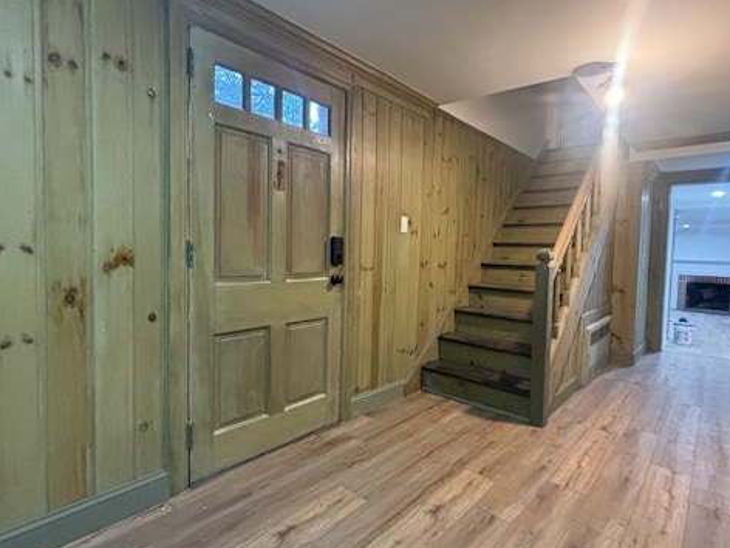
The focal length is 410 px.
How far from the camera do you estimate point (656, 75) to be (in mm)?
2430

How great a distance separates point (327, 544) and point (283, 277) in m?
1.24

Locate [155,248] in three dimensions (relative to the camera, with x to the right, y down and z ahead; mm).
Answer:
(-865, -108, 1778)

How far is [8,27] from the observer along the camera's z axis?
141 centimetres

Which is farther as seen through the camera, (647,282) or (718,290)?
(718,290)

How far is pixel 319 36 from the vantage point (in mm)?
2177

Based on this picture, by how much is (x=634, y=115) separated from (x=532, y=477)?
9.66 feet

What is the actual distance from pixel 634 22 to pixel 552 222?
214 centimetres

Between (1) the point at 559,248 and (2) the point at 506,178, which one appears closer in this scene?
(1) the point at 559,248

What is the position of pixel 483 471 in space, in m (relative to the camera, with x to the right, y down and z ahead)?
(0.61, 1.01, 2.07)

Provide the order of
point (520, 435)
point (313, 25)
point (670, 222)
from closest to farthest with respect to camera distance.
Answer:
point (313, 25)
point (520, 435)
point (670, 222)

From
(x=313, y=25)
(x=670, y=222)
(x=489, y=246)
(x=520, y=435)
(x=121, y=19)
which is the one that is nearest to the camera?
(x=121, y=19)

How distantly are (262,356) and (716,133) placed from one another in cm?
428

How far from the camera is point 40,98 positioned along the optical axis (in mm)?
1483

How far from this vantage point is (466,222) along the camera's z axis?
3.61 m

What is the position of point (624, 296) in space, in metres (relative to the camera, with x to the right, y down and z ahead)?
(2.73, 0.23, 4.09)

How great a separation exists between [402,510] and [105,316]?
1448 millimetres

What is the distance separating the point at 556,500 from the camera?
1.80m

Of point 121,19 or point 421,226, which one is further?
point 421,226

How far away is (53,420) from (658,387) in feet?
13.4

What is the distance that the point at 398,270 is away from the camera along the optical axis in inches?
116

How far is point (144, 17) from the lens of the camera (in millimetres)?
1696

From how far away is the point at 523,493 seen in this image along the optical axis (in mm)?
1870
